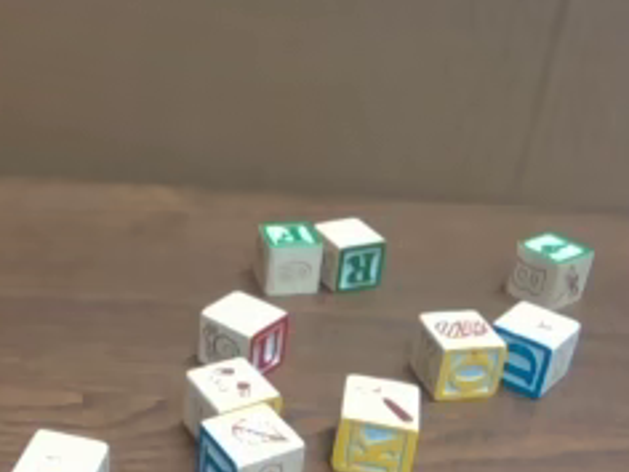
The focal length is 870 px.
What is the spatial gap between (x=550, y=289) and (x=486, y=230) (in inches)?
4.24

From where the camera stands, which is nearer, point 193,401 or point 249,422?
point 249,422

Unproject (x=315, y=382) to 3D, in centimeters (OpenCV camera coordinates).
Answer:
(-0.1, 7.1, 42.5)

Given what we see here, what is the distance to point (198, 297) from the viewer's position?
48.4 centimetres

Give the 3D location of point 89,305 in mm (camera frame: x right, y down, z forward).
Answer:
(-123, 37, 462)

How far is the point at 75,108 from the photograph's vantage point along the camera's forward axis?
2.041 feet

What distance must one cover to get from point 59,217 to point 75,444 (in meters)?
0.275

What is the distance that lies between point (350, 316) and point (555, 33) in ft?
0.794

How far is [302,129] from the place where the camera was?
62.9 cm

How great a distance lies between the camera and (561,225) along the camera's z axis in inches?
24.65

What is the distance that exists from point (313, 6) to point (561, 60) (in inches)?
6.30

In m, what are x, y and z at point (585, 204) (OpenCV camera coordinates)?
(0.178, -0.020, 0.655)

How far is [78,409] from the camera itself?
380 millimetres

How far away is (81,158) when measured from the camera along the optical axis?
63.9cm

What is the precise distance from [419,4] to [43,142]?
27.8 cm

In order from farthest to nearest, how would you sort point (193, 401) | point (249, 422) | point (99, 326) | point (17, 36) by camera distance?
point (17, 36), point (99, 326), point (193, 401), point (249, 422)

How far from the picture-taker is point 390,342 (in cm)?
46.4

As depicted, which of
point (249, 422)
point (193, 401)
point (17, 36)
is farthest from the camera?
point (17, 36)

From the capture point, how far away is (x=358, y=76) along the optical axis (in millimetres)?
612

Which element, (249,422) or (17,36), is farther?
(17,36)

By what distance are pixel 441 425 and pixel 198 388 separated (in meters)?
0.115

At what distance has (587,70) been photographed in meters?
0.613
